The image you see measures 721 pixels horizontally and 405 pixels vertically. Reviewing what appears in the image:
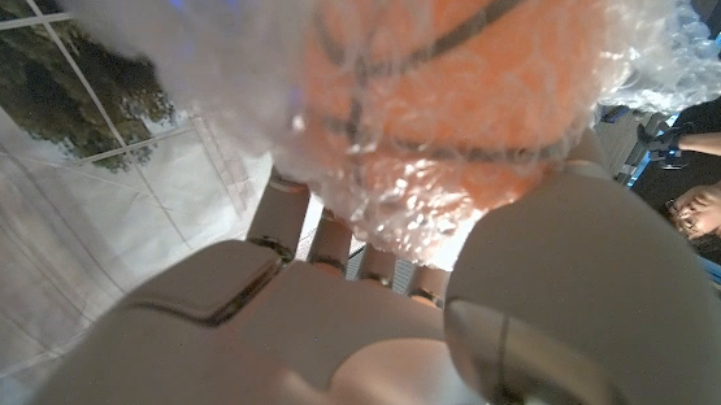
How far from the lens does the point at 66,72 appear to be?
342mm

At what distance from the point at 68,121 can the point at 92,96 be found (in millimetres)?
37

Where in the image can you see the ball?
(446, 75)

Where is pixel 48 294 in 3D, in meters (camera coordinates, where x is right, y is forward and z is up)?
(-0.401, 0.409, -0.111)

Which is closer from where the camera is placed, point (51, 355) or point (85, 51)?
point (85, 51)

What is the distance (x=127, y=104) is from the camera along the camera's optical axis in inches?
14.58

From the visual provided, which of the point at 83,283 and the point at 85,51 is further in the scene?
the point at 83,283

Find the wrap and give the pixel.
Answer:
[160, 48]

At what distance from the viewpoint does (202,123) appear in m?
0.406

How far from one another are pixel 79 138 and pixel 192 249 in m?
0.181

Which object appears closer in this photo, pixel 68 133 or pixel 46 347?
pixel 68 133

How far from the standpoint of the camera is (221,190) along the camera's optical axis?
44.7 centimetres

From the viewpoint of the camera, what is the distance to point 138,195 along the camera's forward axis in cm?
40.5

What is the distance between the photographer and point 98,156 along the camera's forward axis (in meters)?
0.377

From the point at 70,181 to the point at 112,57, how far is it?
0.475ft

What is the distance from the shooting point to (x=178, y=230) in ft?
1.451

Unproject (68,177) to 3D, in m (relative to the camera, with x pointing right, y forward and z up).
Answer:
(-0.342, 0.375, 0.027)

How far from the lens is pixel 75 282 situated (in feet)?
1.360

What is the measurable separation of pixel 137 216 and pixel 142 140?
0.312ft
